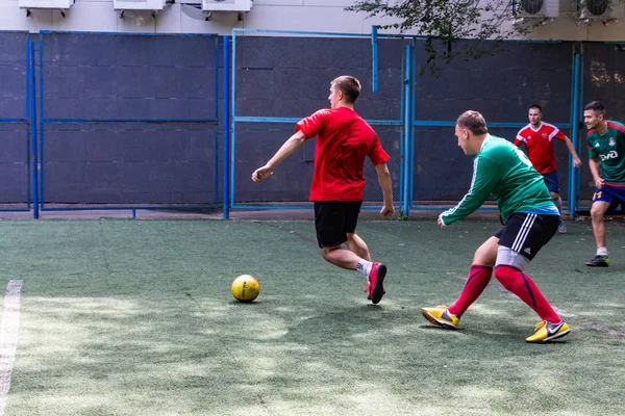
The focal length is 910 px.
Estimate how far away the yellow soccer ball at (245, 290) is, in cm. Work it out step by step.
Edges: (230, 288), (260, 288)
Actual size ≈ 23.8 cm
Size in pixels = 260 - 230 = 30 px
Distance from the camera = focal length × actual size / size in pixels = 910 × 23.8 / 30 = 721.9 cm
